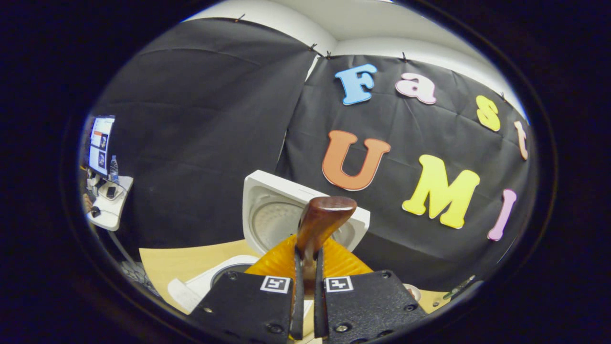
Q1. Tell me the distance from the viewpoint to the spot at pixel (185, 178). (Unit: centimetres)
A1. 67.0

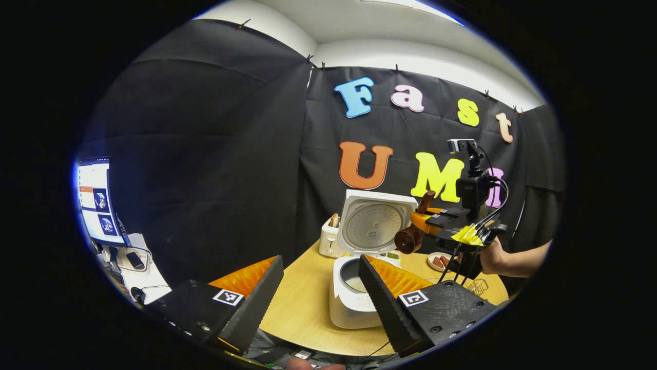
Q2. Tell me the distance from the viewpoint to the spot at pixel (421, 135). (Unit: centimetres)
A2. 82.4

